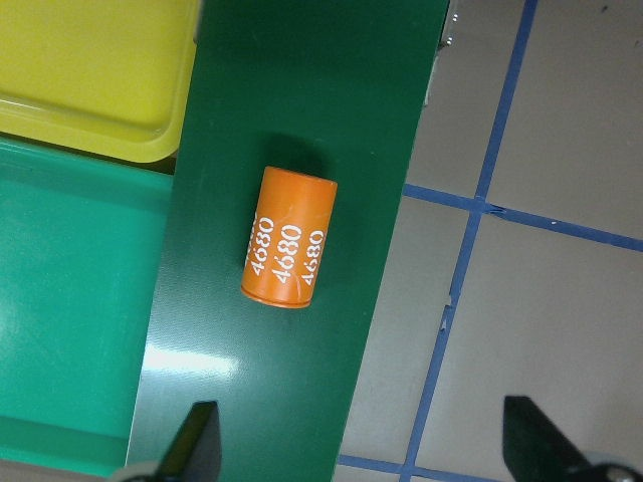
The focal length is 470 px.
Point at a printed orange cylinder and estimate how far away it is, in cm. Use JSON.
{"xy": [295, 203], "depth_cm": 26.9}
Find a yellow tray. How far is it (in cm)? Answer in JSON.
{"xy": [96, 70], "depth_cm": 35.5}
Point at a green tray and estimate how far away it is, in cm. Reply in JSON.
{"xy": [83, 220], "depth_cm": 37.0}
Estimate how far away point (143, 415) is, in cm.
32.8
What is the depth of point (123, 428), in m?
0.399
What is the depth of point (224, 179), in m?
0.305
